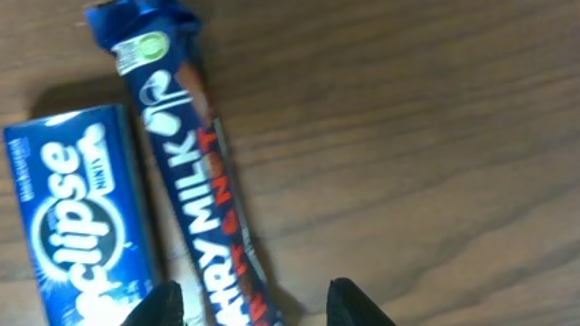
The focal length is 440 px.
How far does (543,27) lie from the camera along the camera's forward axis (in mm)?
180

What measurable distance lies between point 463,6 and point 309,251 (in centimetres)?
11.2

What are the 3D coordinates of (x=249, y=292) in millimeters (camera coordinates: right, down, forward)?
(-14, 43, 146)

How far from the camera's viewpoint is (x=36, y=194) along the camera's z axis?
139 millimetres

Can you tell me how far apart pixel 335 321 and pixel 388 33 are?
0.12 meters

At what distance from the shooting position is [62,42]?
0.514 feet

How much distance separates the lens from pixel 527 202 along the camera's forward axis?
0.606ft

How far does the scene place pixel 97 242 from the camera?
0.14 meters

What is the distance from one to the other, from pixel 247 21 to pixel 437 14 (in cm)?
7.3

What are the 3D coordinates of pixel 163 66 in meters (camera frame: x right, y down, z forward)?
(-0.040, -0.031, 0.137)

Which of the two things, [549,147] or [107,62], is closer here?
[107,62]

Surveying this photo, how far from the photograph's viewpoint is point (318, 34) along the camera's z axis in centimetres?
16.9

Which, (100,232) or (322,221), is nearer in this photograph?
(100,232)

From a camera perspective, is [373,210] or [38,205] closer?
[38,205]

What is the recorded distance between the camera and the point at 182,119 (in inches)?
5.41

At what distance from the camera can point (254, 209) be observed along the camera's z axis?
0.17m

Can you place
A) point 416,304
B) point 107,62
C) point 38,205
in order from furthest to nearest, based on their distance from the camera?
point 416,304
point 107,62
point 38,205

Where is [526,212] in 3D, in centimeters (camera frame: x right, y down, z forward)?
(9.3, 1.9, 18.5)

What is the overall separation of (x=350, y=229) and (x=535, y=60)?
3.87 inches

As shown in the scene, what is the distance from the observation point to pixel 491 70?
0.18 m

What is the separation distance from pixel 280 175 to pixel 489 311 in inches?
3.98

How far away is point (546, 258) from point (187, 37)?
0.16 m

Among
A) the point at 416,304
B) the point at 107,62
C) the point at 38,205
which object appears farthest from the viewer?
the point at 416,304
